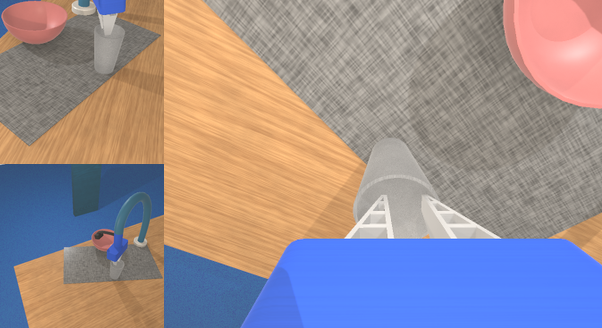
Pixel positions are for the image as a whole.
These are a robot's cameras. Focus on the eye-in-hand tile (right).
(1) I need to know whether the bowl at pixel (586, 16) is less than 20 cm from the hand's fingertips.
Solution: No
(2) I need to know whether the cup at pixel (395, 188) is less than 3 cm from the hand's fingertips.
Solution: No
